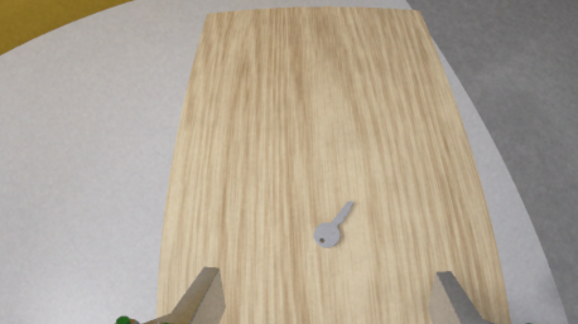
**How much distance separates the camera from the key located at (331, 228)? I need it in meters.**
0.253 m.

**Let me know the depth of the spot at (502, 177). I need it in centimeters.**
27.0 cm.

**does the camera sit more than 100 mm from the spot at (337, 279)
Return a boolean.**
True

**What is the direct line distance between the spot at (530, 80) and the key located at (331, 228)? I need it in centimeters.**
192.0 cm.

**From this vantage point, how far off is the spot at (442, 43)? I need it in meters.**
1.692 m.

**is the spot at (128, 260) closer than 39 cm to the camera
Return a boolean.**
True

